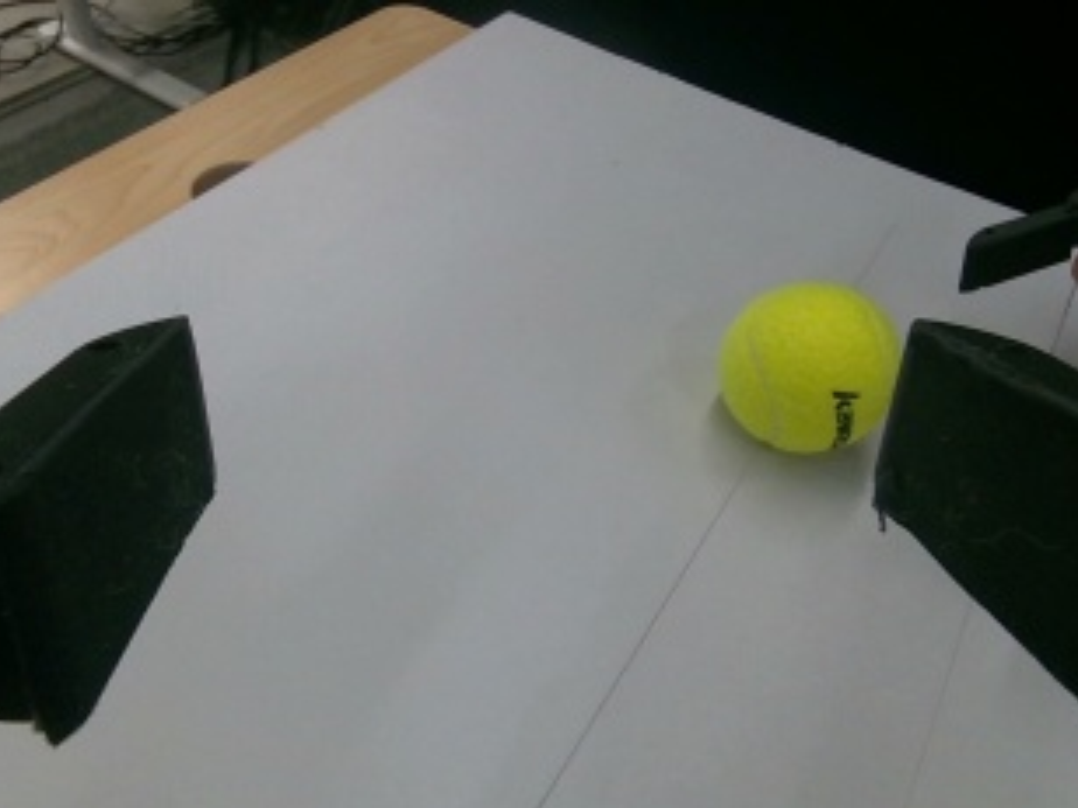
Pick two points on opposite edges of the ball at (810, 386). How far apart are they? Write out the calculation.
Actual size: about 6.5 cm
Edge pixels: (810, 281), (810, 452)
Size in pixels = 452 - 281 = 171 px
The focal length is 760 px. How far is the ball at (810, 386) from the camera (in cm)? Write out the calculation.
Depth = focal length * actual size / size in pixels = 760 * 6.5 / 171 = 28.9 cm
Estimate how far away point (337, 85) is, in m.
0.510
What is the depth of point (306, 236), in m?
0.378
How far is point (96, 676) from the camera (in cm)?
7.1
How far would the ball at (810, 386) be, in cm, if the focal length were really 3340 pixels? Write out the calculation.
Depth = focal length * actual size / size in pixels = 3340 * 6.5 / 171 = 127.0 cm
